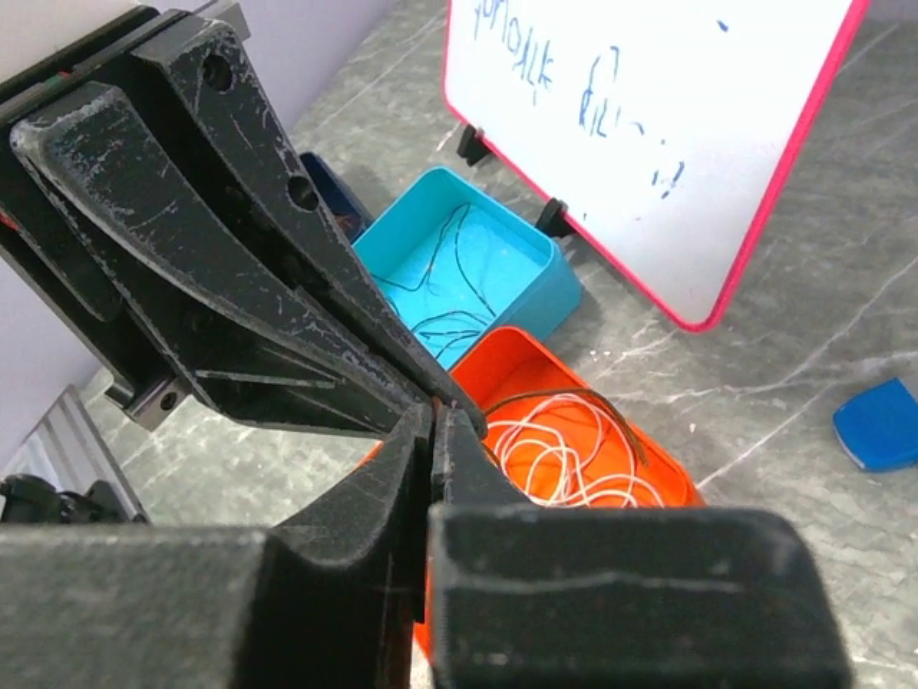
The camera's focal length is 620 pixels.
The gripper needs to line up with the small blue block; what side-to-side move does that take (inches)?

9.5 right

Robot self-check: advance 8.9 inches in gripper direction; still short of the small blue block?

No

